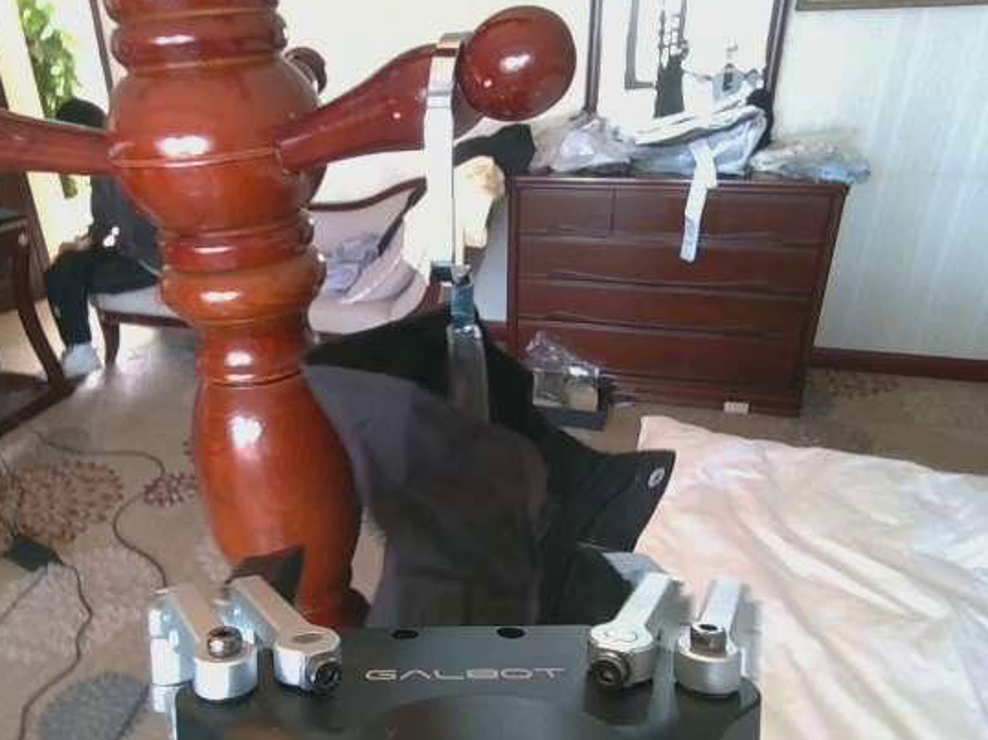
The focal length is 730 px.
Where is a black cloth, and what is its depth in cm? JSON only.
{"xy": [92, 270], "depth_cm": 329.6}
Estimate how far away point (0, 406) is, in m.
3.027
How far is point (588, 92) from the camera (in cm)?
296.1
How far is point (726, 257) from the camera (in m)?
2.674
